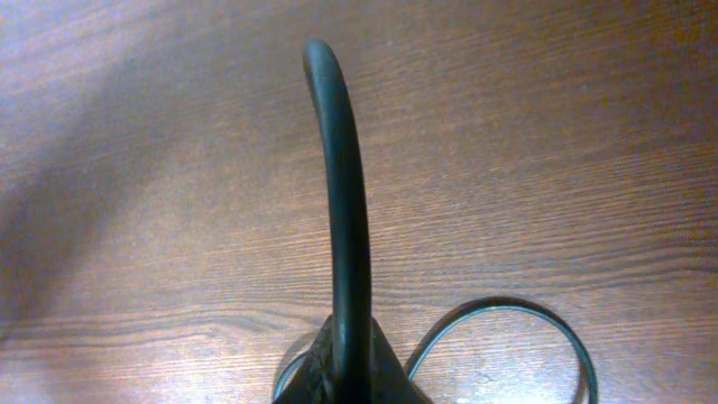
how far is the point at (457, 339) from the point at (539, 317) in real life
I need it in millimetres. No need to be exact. 58 millimeters.
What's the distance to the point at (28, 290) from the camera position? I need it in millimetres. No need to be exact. 353 millimeters.
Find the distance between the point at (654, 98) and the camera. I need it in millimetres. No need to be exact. 255 millimeters.
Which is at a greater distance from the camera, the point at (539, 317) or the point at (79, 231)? The point at (79, 231).
